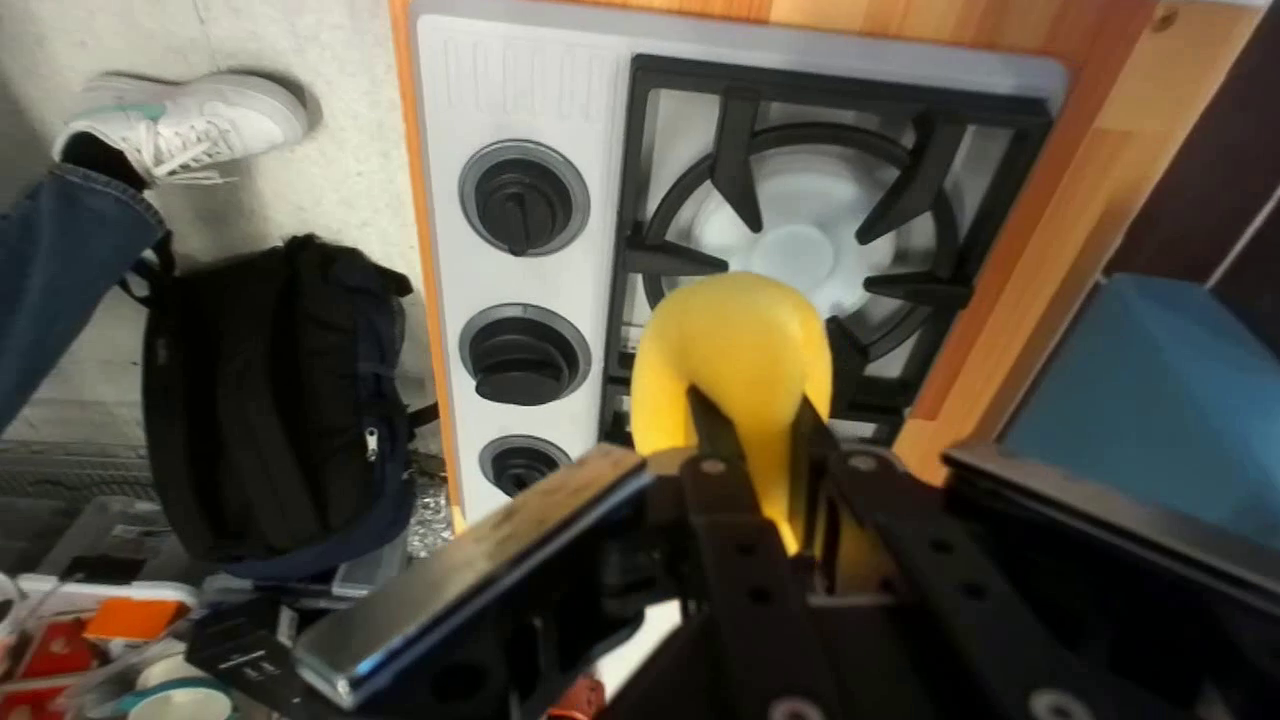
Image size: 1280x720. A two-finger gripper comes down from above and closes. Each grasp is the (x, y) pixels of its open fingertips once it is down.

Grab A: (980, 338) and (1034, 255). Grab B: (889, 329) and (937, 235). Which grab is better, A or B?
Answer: B

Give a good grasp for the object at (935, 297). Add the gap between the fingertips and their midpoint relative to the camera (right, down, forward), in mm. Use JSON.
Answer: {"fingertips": [[901, 317], [930, 252]], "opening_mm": 32, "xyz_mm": [111, -30, 293]}

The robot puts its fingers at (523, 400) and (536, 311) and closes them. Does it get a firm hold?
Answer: Yes

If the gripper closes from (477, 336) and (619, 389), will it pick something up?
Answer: No

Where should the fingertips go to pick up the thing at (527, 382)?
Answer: [[536, 413], [565, 305]]

